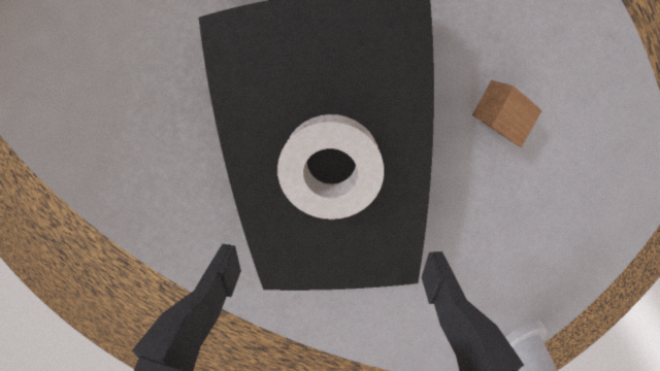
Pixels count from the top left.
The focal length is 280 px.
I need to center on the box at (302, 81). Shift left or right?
left
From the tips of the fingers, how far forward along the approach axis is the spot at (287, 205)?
0.080m
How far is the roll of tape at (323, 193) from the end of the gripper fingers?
0.066m
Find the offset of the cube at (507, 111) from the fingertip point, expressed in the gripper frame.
right 0.125m, up 0.051m, forward 0.092m
